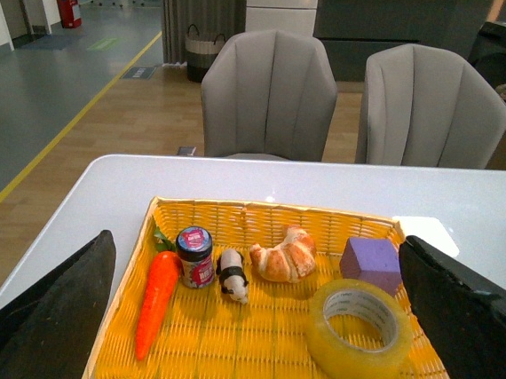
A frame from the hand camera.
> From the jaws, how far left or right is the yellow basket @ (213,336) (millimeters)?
left 18 mm
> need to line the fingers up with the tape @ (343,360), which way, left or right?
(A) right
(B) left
(A)
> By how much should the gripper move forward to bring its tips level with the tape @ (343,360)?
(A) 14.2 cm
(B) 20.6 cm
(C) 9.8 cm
(A)
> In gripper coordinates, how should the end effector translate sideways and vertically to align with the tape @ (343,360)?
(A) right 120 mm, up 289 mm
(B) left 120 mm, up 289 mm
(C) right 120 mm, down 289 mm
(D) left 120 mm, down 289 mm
(C)
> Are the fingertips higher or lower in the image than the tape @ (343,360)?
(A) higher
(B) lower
(A)
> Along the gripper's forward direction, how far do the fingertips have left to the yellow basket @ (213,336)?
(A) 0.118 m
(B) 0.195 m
(B)
